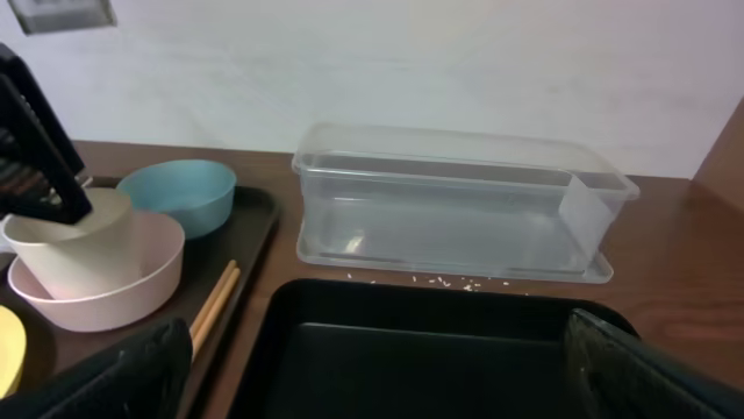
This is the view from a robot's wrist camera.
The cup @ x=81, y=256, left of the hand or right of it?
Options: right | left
left
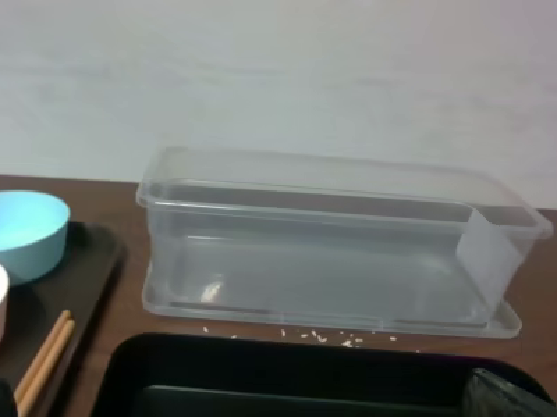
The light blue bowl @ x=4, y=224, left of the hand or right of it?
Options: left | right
left
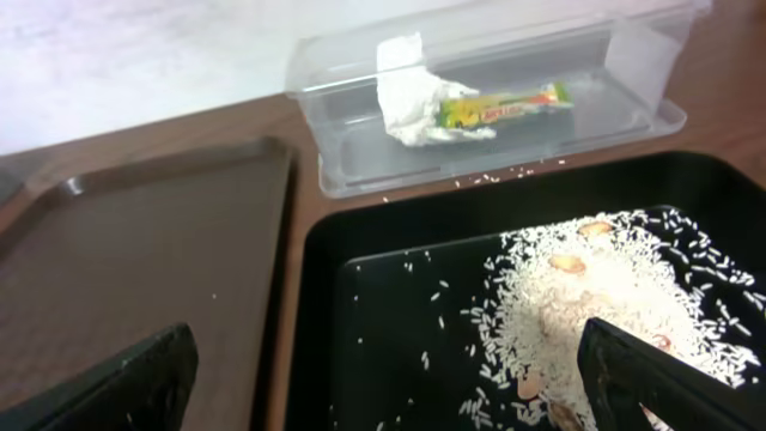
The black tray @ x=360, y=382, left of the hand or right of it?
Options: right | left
left
